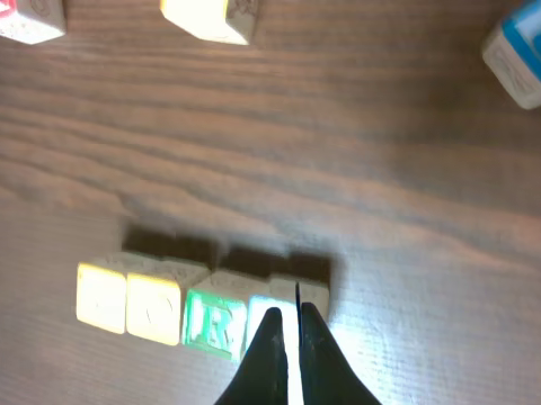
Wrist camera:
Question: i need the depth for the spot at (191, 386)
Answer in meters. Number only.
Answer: 0.211

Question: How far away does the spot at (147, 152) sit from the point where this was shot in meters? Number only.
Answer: 0.202

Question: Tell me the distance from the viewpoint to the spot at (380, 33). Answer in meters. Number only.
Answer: 0.157

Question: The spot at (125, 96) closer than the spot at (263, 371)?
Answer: nope

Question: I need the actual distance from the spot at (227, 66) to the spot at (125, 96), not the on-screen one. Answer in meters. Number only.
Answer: 0.062

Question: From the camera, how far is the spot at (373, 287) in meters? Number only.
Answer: 0.170

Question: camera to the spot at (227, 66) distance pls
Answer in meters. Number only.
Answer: 0.181

